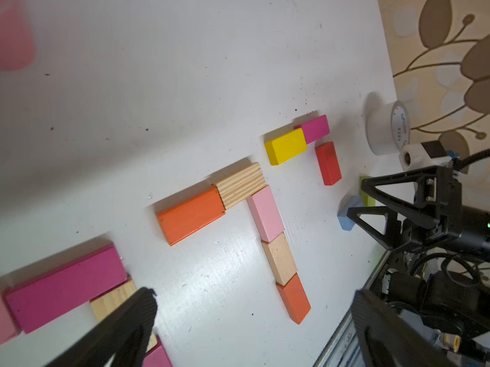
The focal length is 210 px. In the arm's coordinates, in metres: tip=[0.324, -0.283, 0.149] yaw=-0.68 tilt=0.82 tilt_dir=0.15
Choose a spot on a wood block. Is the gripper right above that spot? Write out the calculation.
Wood block: pixel (186, 218)
Going straight down, the gripper lands at: (177, 250)
Error right in the image ≈ 0.002 m
Error up in the image ≈ 0.030 m
Image right, in the arm's axes = (cos(yaw), sin(yaw)) = (cos(-0.68), sin(-0.68)) = (0.778, -0.629)
Image up, in the arm's axes = (-sin(yaw), cos(yaw)) = (0.629, 0.778)
Move = error right × image right + error up × image up = 0.002 × (0.778, -0.629) + 0.030 × (0.629, 0.778) = (0.020, 0.022) m
New position = tip + move = (0.324, -0.283) + (0.020, 0.022) = (0.344, -0.261) m
Distance to move = √(0.020² + 0.022²) = 0.030 m
Lined up (within 0.02 m)? 0.030 ≥ 0.02, so no
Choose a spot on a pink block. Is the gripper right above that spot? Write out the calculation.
Pink block: pixel (43, 300)
Going straight down, the gripper lands at: (177, 250)
Error right in the image ≈ -0.089 m
Error up in the image ≈ -0.017 m
Image right, in the arm's axes = (cos(yaw), sin(yaw)) = (cos(-0.68), sin(-0.68)) = (0.778, -0.629)
Image up, in the arm's axes = (-sin(yaw), cos(yaw)) = (0.629, 0.778)
Move = error right × image right + error up × image up = -0.089 × (0.778, -0.629) + (-0.017) × (0.629, 0.778) = (-0.080, 0.043) m
New position = tip + move = (0.324, -0.283) + (-0.080, 0.043) = (0.244, -0.240) m
Distance to move = √((-0.080)² + 0.043²) = 0.091 m
Lined up (within 0.02 m)? 0.091 ≥ 0.02, so no
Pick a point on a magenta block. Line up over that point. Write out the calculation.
Magenta block: pixel (316, 129)
Going straight down, the gripper lands at: (177, 250)
Error right in the image ≈ 0.186 m
Error up in the image ≈ 0.145 m
Image right, in the arm's axes = (cos(yaw), sin(yaw)) = (cos(-0.68), sin(-0.68)) = (0.778, -0.629)
Image up, in the arm's axes = (-sin(yaw), cos(yaw)) = (0.629, 0.778)
Move = error right × image right + error up × image up = 0.186 × (0.778, -0.629) + 0.145 × (0.629, 0.778) = (0.236, -0.004) m
New position = tip + move = (0.324, -0.283) + (0.236, -0.004) = (0.560, -0.287) m
Distance to move = √(0.236² + (-0.004)²) = 0.236 m
Lined up before the move (within 0.02 m)? 0.236 ≥ 0.02, so no
